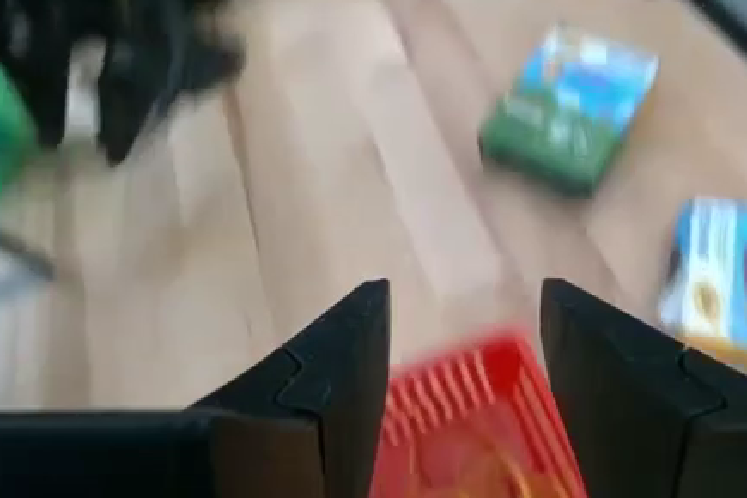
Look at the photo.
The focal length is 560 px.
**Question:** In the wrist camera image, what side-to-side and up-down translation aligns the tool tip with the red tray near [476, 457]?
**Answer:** right 1.7 cm, down 14.1 cm

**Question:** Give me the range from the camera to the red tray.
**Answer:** 25.8 cm

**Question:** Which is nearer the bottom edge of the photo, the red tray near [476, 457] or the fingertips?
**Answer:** the red tray near [476, 457]

